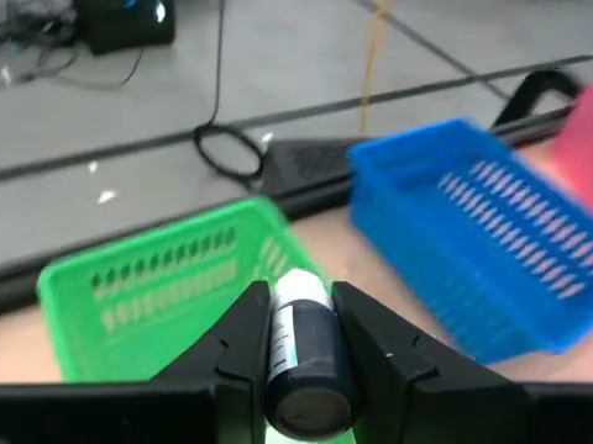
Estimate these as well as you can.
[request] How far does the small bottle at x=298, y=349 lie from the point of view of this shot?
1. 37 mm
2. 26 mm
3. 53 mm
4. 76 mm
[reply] 4
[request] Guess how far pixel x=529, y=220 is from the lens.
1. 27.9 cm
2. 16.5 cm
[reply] 1
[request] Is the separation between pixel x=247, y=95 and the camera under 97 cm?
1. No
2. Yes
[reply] 1
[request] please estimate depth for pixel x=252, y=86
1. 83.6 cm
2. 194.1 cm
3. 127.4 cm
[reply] 2
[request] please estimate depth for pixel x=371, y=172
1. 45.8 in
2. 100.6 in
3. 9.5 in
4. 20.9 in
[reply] 3
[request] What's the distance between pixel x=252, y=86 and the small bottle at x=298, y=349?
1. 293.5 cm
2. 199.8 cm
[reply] 2
